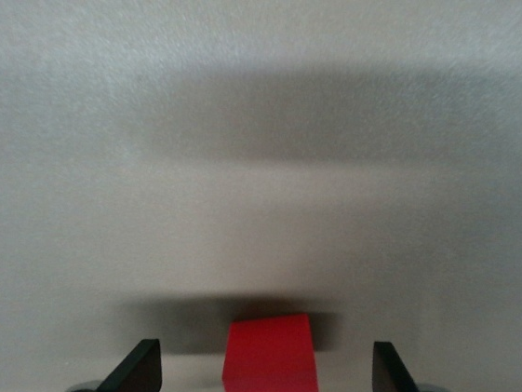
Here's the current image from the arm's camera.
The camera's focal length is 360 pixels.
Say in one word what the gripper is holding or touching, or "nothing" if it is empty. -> Nothing
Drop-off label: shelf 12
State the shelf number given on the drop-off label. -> Shelf 12
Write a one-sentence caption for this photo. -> A red block sits between two open black gripper fingers on a plain greyish surface.
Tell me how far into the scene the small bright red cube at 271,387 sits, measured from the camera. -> Roughly 137 millimeters from the viewpoint.
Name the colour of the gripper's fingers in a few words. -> Black
